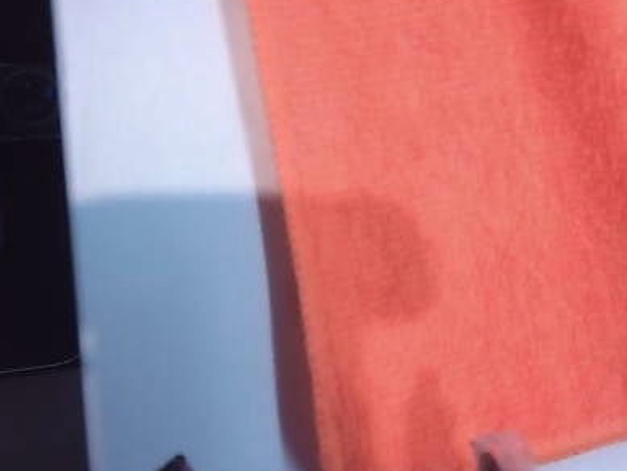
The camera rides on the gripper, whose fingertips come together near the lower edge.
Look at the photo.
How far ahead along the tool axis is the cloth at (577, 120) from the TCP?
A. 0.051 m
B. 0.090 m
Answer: B.
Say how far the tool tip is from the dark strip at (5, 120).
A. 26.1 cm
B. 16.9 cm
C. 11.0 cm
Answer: C.
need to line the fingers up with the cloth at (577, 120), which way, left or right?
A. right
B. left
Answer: A.
